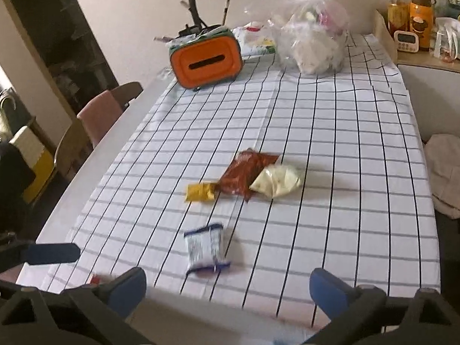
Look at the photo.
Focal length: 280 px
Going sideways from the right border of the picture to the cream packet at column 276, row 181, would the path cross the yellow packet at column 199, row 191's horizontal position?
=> No.
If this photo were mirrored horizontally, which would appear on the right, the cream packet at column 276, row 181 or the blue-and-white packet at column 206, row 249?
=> The blue-and-white packet.
